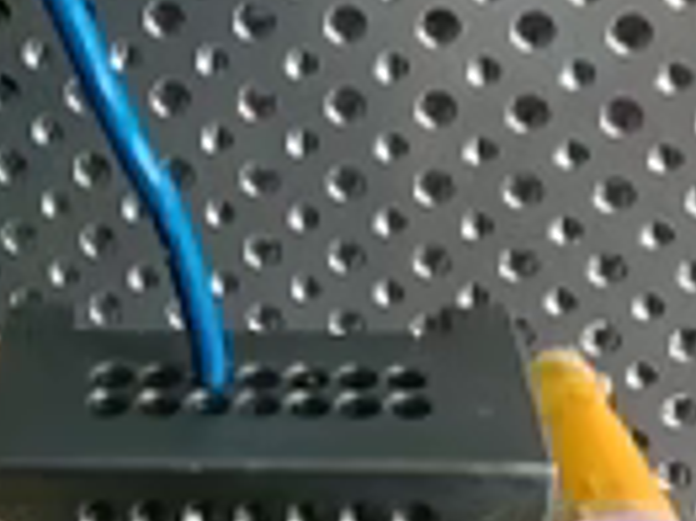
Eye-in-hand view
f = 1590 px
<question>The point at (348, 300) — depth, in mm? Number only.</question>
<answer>386</answer>
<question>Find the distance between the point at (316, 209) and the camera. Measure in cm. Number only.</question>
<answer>37.3</answer>
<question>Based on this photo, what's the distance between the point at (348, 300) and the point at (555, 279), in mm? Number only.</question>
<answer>49</answer>
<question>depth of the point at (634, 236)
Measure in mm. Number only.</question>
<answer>369</answer>
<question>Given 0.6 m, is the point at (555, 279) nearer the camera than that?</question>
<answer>yes</answer>
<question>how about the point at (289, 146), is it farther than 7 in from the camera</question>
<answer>yes</answer>
